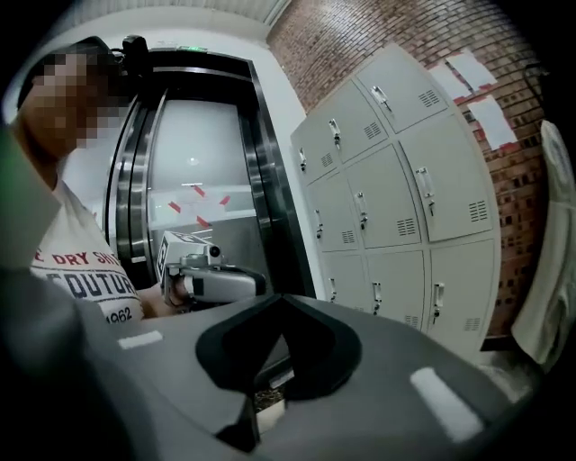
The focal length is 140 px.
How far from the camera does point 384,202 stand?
0.513 meters

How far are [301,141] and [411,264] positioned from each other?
0.955m

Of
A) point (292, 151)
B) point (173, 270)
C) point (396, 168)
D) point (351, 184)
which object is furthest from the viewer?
point (292, 151)

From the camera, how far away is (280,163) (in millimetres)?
869

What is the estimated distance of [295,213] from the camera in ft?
2.819

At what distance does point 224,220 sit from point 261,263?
0.378 meters

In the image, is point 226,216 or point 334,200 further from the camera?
point 226,216

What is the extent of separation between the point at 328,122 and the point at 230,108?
39.63 inches

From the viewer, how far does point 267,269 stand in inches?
36.33

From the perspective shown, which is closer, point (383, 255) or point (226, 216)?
point (383, 255)

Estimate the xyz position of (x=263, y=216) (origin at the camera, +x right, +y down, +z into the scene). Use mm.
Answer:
(-179, -87, 972)

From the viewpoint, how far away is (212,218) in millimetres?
788

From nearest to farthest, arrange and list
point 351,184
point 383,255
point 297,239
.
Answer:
1. point 383,255
2. point 351,184
3. point 297,239

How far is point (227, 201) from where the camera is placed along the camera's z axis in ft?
2.813

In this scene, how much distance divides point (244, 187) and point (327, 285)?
89.9cm

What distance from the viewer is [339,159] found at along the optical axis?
65.5 cm

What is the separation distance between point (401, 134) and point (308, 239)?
74.4 centimetres

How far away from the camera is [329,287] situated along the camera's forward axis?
0.839 meters

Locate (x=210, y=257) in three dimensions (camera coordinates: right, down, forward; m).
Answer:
(-0.115, 0.042, 0.183)

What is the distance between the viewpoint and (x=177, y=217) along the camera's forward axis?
672 millimetres

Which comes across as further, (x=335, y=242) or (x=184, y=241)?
(x=335, y=242)

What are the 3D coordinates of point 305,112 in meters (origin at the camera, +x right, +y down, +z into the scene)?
(0.200, -1.316, 1.267)

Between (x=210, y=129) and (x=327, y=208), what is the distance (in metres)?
1.094
